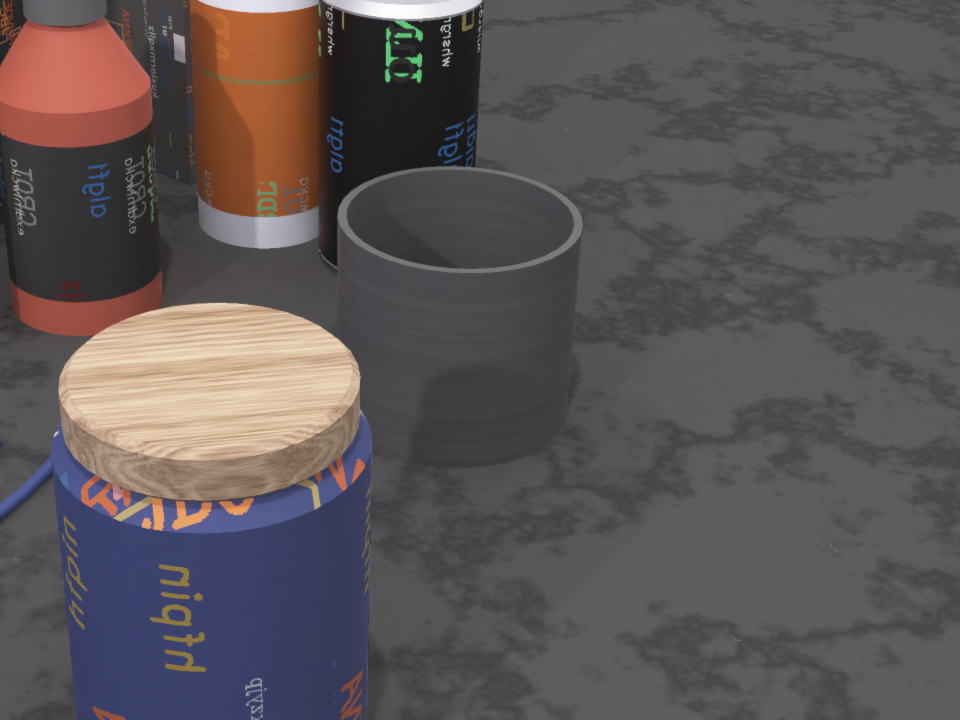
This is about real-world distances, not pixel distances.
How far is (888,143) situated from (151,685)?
57.4 cm

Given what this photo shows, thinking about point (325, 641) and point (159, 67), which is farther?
point (159, 67)

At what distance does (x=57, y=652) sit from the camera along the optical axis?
19.51 inches

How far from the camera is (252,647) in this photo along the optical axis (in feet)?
1.325

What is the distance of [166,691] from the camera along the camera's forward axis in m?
0.409

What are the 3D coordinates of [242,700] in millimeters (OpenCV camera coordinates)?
(-58, 84, 411)

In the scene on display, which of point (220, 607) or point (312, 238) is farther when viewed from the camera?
point (312, 238)

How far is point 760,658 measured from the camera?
509 millimetres

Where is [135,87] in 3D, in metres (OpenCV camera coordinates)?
(-0.129, -0.102, 0.625)

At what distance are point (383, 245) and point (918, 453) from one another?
8.31 inches

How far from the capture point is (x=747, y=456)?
605 millimetres

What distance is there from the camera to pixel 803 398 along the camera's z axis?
25.25 inches

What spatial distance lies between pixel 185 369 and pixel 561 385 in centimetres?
21.8

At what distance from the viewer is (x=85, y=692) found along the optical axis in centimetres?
42.9

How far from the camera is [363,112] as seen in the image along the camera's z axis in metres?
0.663

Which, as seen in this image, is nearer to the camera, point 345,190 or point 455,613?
point 455,613

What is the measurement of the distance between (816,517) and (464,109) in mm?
221

